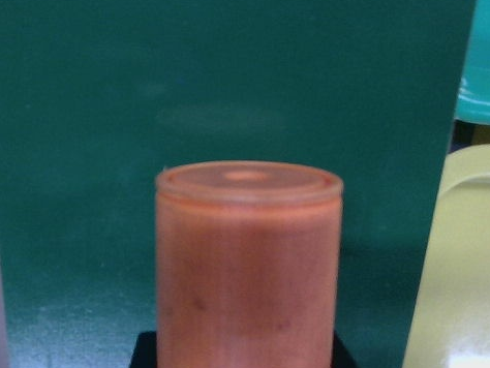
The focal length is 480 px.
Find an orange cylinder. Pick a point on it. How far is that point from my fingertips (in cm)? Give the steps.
Where the fingertips would meet: pixel (234, 356), depth ≈ 16.0 cm
Orange cylinder: pixel (249, 230), depth ≈ 11.4 cm
Forward = object depth - fingertip depth = 11.4 - 16.0 = -4.6 cm
Right of the fingertips ≈ 0.0 cm
Down from the fingertips ≈ -4.7 cm
Distance = √(forward² + right² + down²) = √((-4.6)² + 0.0² + (-4.7)²) = 6.6 cm
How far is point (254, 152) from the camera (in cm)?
15.6
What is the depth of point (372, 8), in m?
0.144
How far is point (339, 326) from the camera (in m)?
0.180
